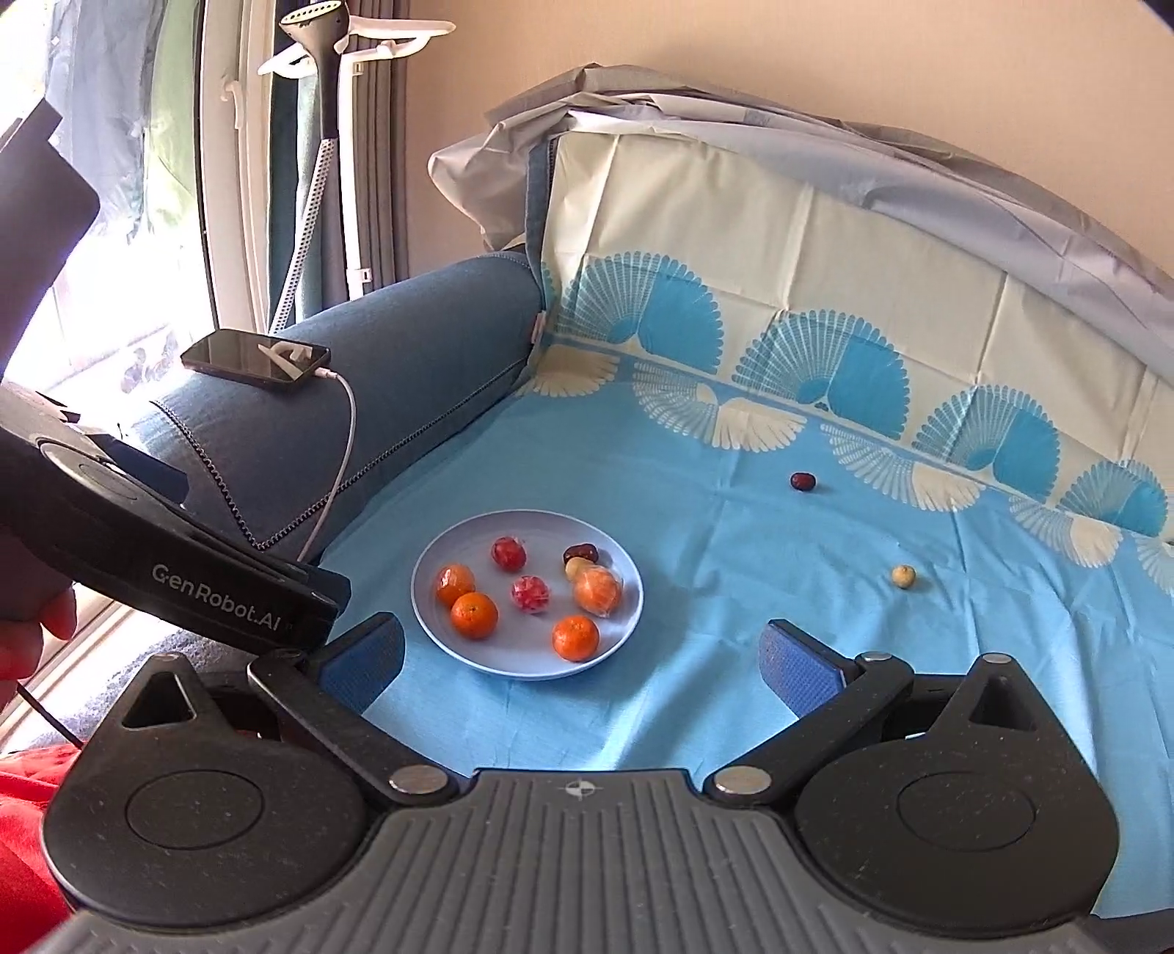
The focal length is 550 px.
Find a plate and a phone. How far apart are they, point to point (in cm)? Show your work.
Plate: at (519, 650), depth ≈ 42.5 cm
Phone: at (238, 356), depth ≈ 45.4 cm
Gap across the image ≈ 38.9 cm
Depth gap = 45.4 − 42.5 = 2.9 cm
Total distance = √(gap across the image² + depth gap²) = √(38.9² + 2.9²) = 39.0 cm
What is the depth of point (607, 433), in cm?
72.2
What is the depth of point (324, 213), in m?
0.855
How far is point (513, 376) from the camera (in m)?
0.813
